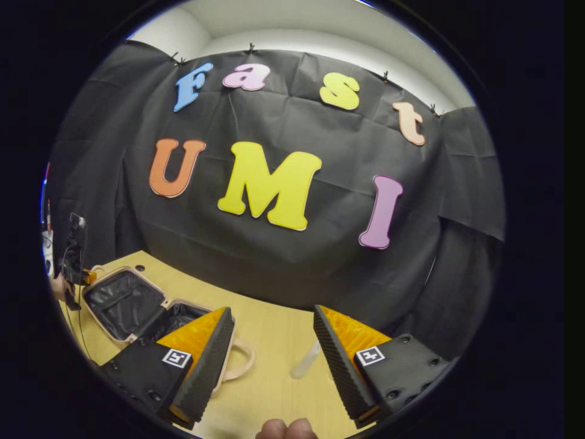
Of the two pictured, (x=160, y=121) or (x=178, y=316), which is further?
(x=160, y=121)

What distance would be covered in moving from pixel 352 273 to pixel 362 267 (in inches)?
2.11

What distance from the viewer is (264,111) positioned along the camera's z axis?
0.748 m

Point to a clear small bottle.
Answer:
[305,363]

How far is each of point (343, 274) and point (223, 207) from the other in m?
0.628

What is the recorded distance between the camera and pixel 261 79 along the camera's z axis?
756 millimetres

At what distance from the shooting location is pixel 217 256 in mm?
800

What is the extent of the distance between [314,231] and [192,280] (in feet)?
2.045

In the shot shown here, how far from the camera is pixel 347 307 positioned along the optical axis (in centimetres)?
81.3

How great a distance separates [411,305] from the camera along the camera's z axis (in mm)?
833

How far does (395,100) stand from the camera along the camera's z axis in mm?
745

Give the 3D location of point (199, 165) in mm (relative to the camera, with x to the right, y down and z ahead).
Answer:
(-440, -299, 808)

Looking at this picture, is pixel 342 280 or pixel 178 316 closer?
pixel 178 316

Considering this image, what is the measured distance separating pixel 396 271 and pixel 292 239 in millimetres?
545

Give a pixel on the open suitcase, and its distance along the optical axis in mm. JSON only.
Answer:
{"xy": [125, 302], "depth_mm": 368}

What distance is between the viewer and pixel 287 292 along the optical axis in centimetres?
80.9

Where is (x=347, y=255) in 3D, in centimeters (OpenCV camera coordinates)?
(23.7, 17.0, 77.9)

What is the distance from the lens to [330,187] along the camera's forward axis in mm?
761

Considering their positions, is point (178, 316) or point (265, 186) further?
point (265, 186)
